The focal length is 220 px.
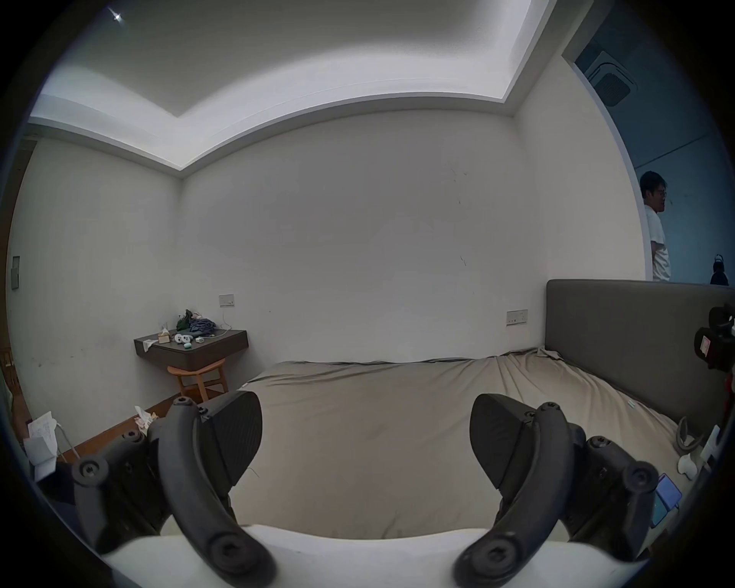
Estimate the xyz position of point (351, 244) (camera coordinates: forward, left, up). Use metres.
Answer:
(1.406, 0.109, 0.333)

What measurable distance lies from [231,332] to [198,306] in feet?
1.83

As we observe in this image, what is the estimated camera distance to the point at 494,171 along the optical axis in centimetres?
122.2

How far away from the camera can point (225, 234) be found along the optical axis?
154.3cm

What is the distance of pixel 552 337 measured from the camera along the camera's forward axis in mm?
1128

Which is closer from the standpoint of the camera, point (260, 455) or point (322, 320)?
point (260, 455)

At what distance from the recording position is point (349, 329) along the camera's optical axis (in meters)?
1.45

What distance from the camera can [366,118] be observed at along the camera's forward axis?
4.316 feet

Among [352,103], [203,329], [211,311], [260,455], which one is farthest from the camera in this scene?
[211,311]

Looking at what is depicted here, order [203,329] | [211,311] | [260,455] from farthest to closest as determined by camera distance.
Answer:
[211,311] > [203,329] > [260,455]

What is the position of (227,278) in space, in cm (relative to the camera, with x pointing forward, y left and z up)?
(156.4, 116.1, 13.3)

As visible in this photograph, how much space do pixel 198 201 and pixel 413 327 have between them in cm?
225.1

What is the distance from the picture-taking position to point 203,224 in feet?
5.17

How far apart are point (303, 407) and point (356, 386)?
1.054 ft

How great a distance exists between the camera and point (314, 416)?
0.83 metres

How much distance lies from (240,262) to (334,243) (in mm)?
798

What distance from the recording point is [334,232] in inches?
55.74

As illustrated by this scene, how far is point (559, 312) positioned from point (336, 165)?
5.991 ft

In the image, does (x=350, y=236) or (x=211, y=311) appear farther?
(x=211, y=311)

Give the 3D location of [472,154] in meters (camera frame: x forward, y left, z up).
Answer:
(1.234, -0.748, 1.007)

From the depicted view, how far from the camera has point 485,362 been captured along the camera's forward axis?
48.20 inches

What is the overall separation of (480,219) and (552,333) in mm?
935
